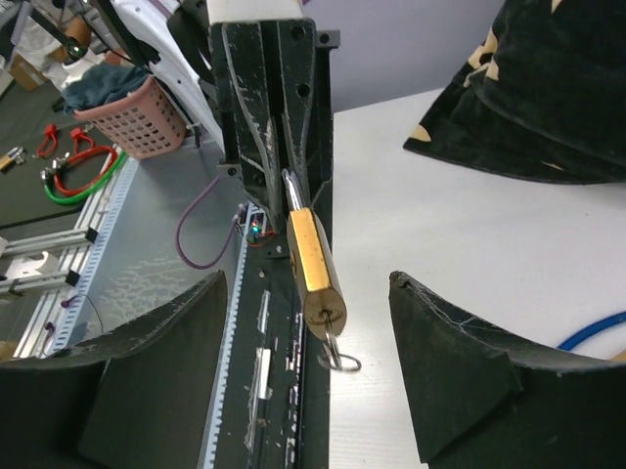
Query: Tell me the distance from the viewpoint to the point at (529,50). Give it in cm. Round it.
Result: 50
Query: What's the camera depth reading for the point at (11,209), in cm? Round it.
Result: 106
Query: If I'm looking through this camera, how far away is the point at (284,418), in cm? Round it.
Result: 51
